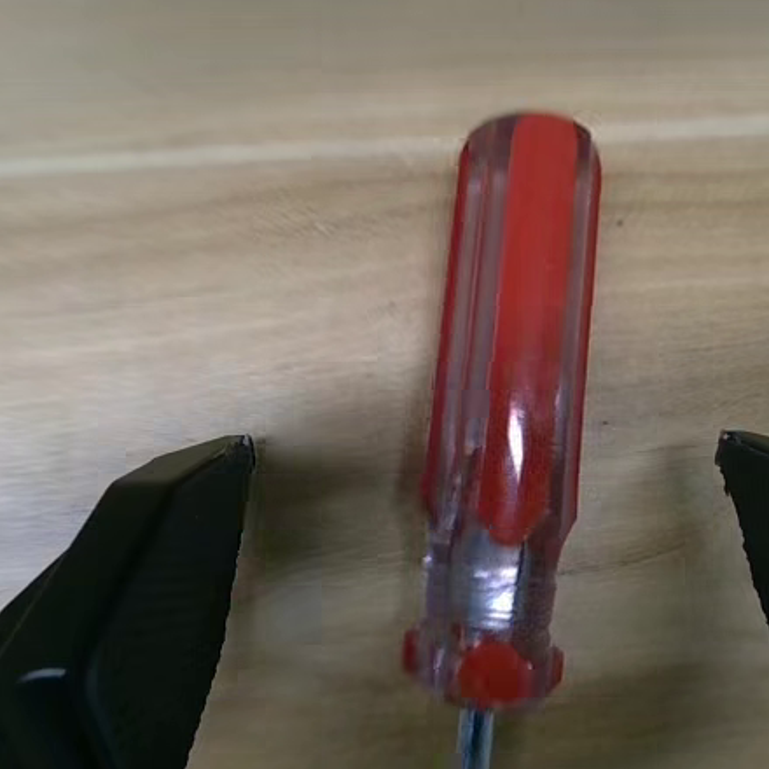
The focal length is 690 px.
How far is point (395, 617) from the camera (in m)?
0.105
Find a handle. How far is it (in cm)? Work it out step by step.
Location: (507, 392)
Endpoints: (426, 454), (580, 467)
Size in pixels = √((580 - 426)² + (467 - 454)²) = 155 px
Real size ≈ 2.2 cm
Distance from the camera = focal length × real size / size in pixels = 690 × 2.2 / 155 = 9.8 cm
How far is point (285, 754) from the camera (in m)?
0.100
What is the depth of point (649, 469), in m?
0.112
